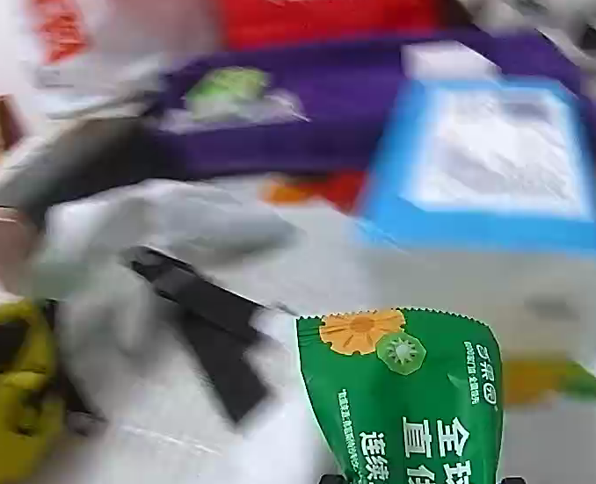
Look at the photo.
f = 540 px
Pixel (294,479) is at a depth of 0.16 metres.
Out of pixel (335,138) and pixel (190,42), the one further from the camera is pixel (190,42).
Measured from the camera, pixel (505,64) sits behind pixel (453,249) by 0.23 metres.
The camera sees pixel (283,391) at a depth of 0.20 metres.
